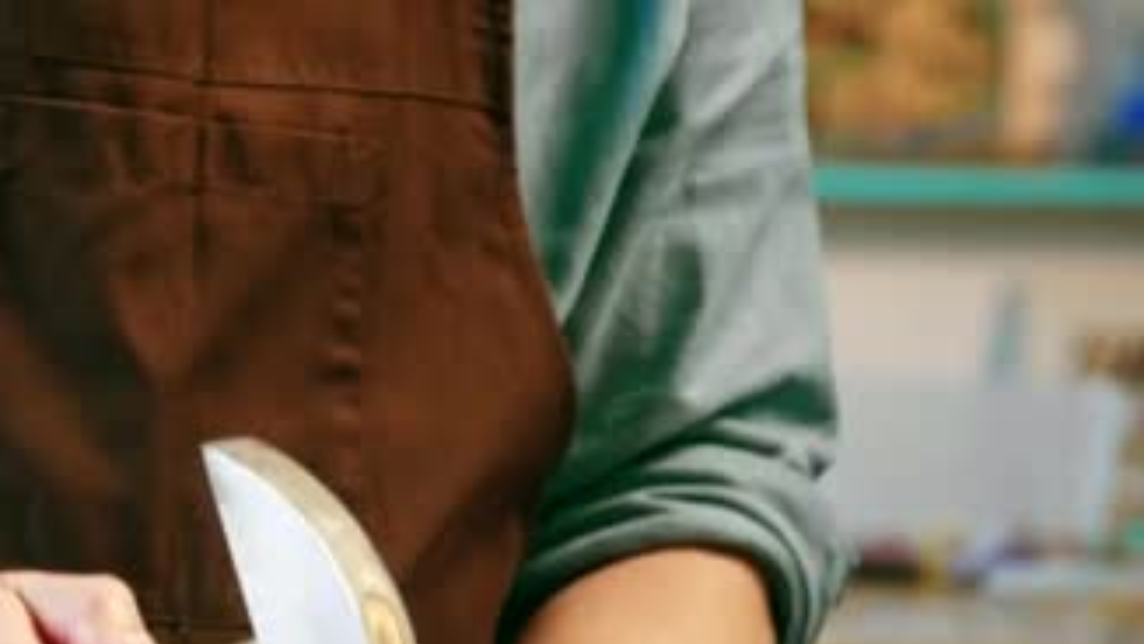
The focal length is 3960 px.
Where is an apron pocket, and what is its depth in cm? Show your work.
Location: (145, 334)
Edge pixels: (68, 565), (215, 124)
Span in pixels = √((215 - 68)² + (565 - 124)²) = 465 px
True span ≈ 17.0 cm
Distance = focal length × true span / span in pixels = 3960 × 17.0 / 465 = 144.8 cm
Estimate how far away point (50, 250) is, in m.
1.45
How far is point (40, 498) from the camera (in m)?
1.44
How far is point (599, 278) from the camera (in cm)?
157.3
